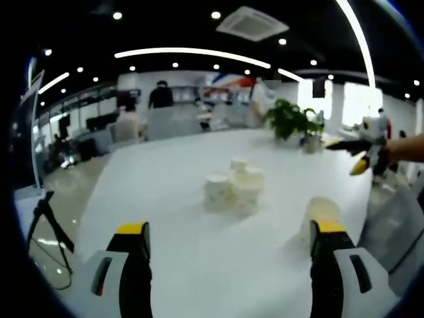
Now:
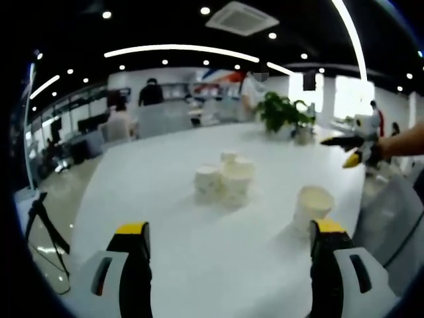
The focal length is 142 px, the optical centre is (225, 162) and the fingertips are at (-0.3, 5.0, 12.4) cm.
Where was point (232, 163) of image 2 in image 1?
[242, 172]
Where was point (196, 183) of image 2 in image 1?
[206, 191]
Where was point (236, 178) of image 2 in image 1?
[246, 188]
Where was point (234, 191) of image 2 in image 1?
[244, 200]
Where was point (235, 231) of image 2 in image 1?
[243, 239]
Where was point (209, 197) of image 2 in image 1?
[219, 205]
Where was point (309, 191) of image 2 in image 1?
[317, 202]
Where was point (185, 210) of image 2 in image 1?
[193, 216]
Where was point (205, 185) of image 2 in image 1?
[215, 193]
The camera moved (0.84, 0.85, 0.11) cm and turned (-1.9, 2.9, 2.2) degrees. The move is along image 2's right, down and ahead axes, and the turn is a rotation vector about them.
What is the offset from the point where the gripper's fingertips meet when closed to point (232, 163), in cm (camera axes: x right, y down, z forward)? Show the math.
Match in image 1: (242, 172)
Lens distortion: small
With the camera's turn undone = (242, 172) rotated by (1.9, -2.9, -2.2) degrees = (235, 167)
Disparity in y = 167 - 163 = 4 px, too small to triangulate
Estimated depth ≈ 35.4 cm
Right of the camera = (x - centre x) * depth / focal length = (232 - 225) * 35.4 / 142 = 1.7 cm
Down from the camera = (y - centre y) * depth / focal length = (163 - 162) * 35.4 / 142 = 0.2 cm
From the fingertips = (right, down, depth) - fingertips = (1.7, 0.2, 35.4) - (-0.3, 5.0, 12.4) = (2.0, -4.8, 23.0) cm
Is that point where the fingertips would close? no
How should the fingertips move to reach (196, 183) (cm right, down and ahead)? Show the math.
Match in image 1: (206, 191)
Lens distortion: small
With the camera's turn undone = (206, 191) rotated by (1.9, -2.9, -2.2) degrees = (200, 187)
Disparity in x = 200 - 196 = 4 px, too small to triangulate
Estimated depth ≈ 32.2 cm
Right of the camera ≈ -6.8 cm
Down from the camera ≈ 4.9 cm
From the fingertips = (right, down, depth) - fingertips = (-6.8, 4.9, 32.2) - (-0.3, 5.0, 12.4) = (-6.5, -0.1, 19.8) cm
Is that point where the fingertips would close? no
